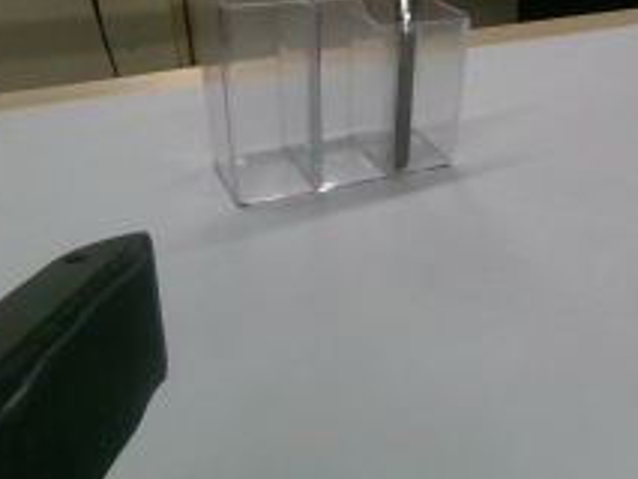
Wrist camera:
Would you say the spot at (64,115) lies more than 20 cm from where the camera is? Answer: Yep
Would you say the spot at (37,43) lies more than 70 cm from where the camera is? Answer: Yep
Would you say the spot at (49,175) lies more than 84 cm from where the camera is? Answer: Nope
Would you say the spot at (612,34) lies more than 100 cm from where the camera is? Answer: Nope
